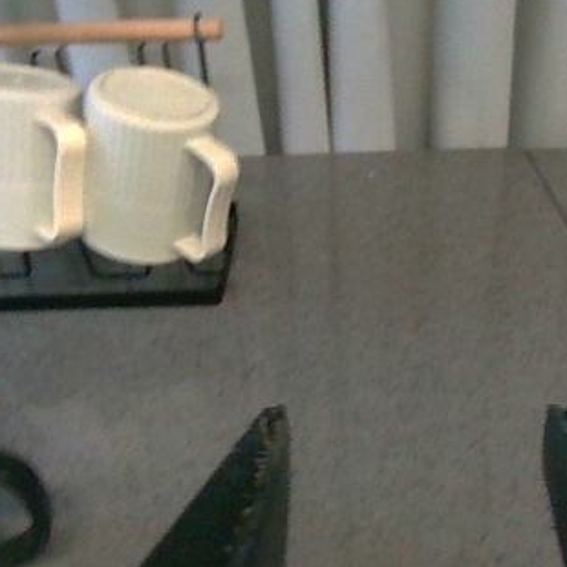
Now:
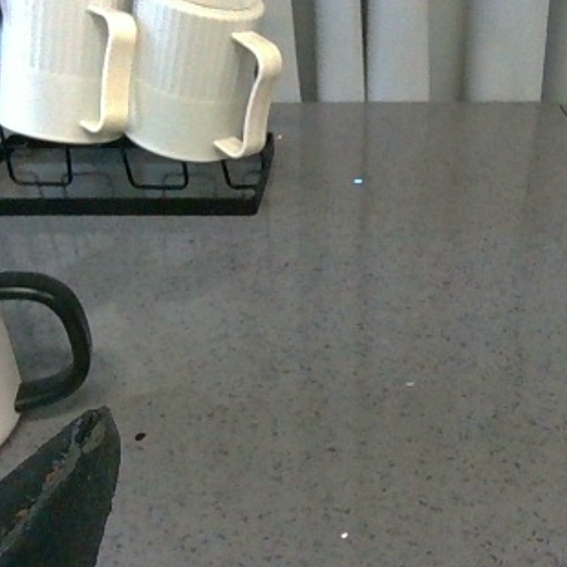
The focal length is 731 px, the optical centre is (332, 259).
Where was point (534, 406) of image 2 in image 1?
[501, 540]
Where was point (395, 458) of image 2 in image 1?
out of view
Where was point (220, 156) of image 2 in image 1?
[180, 256]
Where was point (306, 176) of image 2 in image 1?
[271, 251]
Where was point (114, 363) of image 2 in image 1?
[78, 502]
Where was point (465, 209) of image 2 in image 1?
[432, 289]
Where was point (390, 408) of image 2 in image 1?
[358, 549]
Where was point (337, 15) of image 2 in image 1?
[298, 68]
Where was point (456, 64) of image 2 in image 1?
[421, 110]
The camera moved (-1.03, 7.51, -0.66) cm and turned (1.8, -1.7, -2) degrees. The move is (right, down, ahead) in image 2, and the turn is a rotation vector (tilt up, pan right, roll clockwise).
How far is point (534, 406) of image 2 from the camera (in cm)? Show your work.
Match in image 1: (501, 540)
Lens distortion: small
Without the rotation = (501, 540) rotated by (-1.8, 1.7, 2) degrees = (516, 575)
Parallax in y = 575 - 406 = 169 px
Pixels from centre = 575 - 259 = 316 px
Depth = (focal length * move down - pixels from centre * move ahead) / parallax = (731 * 7.51 - 316 * (-0.66)) / 169 = (5489.81 - (-208.56)) / 169 = 5698.37 / 169 = 33.7 cm
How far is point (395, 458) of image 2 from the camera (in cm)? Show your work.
Match in image 1: out of view, so can't triangulate
Depth by eye ≈ 30.7 cm
